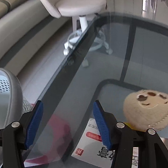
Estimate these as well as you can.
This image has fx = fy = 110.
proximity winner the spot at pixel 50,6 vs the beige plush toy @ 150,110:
The beige plush toy @ 150,110
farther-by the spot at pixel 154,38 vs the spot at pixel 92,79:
2.4 inches
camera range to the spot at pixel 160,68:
8.2 inches
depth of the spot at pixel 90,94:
7.5 inches
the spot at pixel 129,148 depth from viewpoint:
2.3 inches
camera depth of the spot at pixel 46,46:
38.1 inches
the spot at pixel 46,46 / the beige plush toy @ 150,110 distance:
40.8 inches
